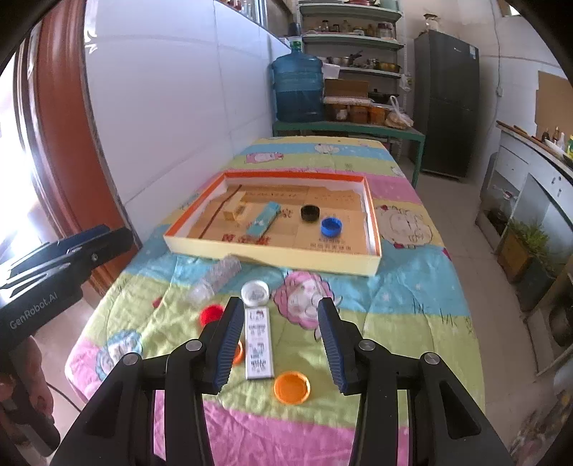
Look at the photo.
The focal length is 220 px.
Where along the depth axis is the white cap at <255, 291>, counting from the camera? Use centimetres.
About 24.3 cm.
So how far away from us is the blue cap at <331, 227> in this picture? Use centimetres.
About 32.7 cm.
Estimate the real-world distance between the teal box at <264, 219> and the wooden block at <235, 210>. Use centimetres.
About 6.0 cm.
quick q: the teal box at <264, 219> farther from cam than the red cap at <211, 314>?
Yes.
